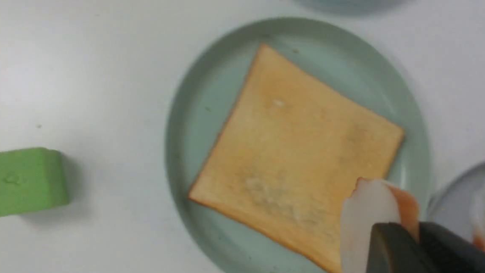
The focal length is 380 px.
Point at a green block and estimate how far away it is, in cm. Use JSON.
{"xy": [22, 173], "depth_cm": 21.4}
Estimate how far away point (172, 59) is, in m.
0.269
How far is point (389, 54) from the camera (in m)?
0.300
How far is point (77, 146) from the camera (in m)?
0.254
